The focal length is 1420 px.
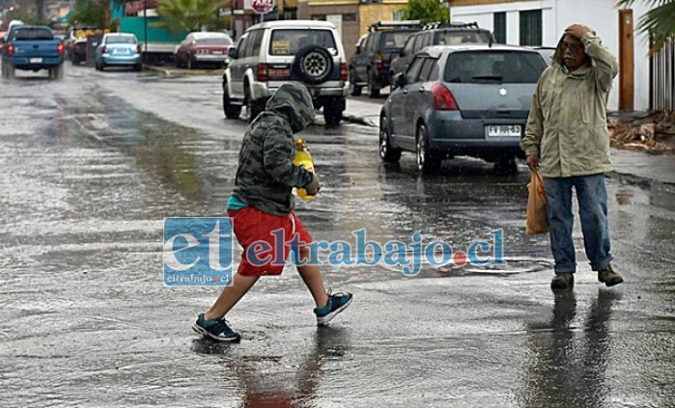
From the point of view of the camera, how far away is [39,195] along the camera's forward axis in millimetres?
15008

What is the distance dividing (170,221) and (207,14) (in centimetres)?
5616

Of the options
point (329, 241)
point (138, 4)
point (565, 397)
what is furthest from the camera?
point (138, 4)

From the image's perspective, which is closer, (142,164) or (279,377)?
(279,377)

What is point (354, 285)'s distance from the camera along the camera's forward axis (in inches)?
374

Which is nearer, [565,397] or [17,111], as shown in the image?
[565,397]

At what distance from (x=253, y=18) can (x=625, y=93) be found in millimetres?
39562

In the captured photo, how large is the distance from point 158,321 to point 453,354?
1.90 metres

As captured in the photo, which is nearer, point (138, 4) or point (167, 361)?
point (167, 361)

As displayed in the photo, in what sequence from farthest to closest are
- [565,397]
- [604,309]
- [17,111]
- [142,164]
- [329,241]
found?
1. [17,111]
2. [142,164]
3. [329,241]
4. [604,309]
5. [565,397]

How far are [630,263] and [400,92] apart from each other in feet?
27.4

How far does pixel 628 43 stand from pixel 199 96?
44.4 feet

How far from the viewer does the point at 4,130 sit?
24906mm

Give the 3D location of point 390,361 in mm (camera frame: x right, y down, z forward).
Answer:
(271, 803, 7227)

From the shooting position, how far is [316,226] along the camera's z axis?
12.4 metres

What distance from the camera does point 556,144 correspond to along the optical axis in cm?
924

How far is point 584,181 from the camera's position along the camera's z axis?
9.22 metres

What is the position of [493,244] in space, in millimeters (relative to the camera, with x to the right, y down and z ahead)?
(1249, 324, 11305)

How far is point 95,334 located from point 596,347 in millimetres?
2765

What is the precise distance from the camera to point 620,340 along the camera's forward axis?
7.66 meters

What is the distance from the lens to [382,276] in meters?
9.82

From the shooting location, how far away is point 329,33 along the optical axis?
26.9m

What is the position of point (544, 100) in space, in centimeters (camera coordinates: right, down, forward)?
(136, -68, 935)
